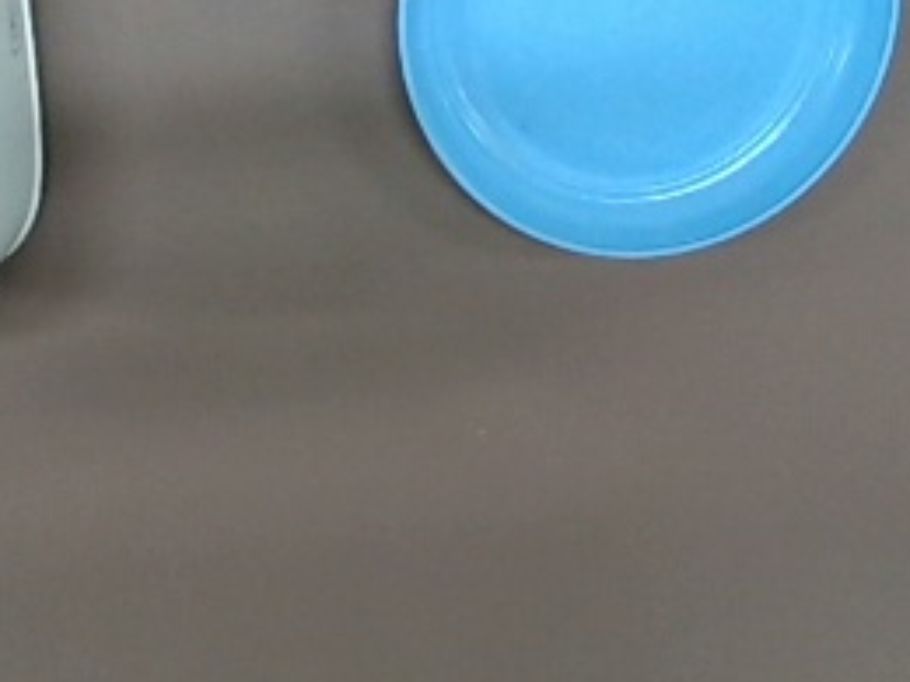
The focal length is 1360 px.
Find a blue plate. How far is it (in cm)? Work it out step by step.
Location: (649, 12)
Edges: (400, 5), (897, 5)
Size in the image = 897 − 400 = 497 px
Actual size ≈ 19.7 cm
Depth = focal length × actual size / size in the image = 1360 × 19.7 / 497 = 53.9 cm
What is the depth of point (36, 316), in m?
0.59
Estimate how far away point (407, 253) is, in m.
0.59
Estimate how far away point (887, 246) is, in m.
0.59
